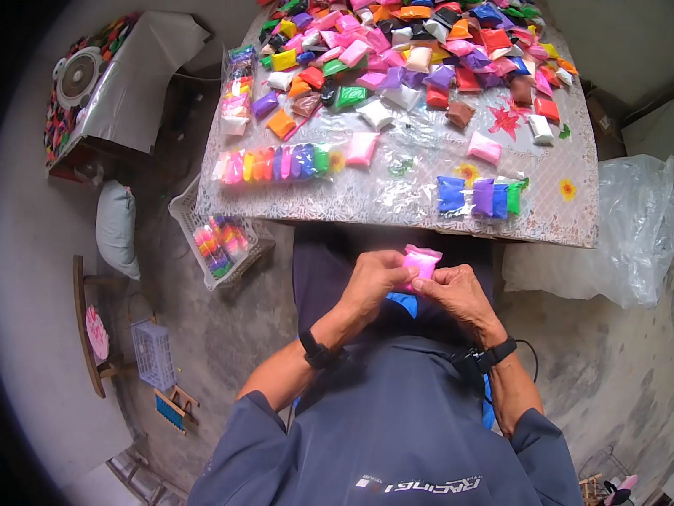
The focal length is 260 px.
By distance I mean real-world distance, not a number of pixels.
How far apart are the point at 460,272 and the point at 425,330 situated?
0.596ft

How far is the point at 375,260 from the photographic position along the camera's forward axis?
0.365 meters

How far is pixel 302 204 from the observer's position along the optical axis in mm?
486

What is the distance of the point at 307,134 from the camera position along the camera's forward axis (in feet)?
1.579

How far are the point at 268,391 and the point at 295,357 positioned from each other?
70mm

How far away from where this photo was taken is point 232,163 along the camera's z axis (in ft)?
1.549

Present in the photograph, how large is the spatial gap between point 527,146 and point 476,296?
33.2 cm

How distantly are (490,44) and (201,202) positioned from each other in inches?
28.07

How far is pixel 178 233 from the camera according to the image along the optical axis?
4.217 feet

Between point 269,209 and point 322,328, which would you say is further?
point 269,209

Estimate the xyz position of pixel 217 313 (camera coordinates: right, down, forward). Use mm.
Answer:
(-633, 307, 1231)

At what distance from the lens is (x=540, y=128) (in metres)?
0.348

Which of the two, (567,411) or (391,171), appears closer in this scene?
(391,171)

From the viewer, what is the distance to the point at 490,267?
3.072 feet

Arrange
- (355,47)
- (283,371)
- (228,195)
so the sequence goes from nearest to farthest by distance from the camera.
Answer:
(283,371), (355,47), (228,195)

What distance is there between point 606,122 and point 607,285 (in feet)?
3.180

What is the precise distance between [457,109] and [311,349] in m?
0.475

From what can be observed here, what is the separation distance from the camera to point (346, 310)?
337mm

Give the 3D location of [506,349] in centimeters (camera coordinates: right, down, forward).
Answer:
(23.2, 13.8, 28.9)

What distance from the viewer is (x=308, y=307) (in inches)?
19.61

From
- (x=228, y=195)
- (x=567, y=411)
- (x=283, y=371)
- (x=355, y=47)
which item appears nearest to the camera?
(x=283, y=371)

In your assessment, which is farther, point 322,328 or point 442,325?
point 442,325

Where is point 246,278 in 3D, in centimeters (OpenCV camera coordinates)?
(-43.6, 11.7, 118.9)
